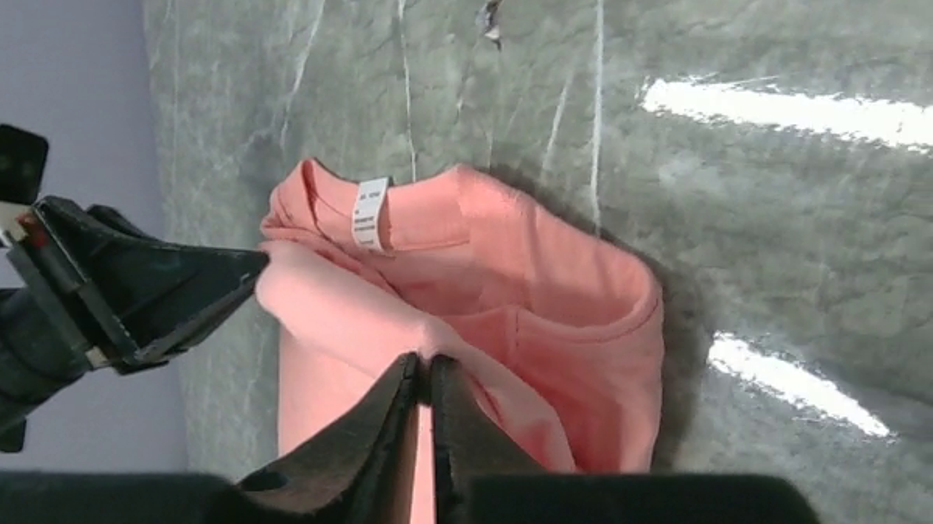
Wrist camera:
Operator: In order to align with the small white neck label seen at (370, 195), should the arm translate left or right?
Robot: left
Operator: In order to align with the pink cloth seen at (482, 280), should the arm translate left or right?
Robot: right
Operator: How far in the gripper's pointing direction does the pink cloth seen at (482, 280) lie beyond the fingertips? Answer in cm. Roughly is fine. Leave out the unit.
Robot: 6
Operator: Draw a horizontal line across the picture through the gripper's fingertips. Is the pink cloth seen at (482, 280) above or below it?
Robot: above
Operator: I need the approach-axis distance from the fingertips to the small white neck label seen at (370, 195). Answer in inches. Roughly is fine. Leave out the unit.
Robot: 5
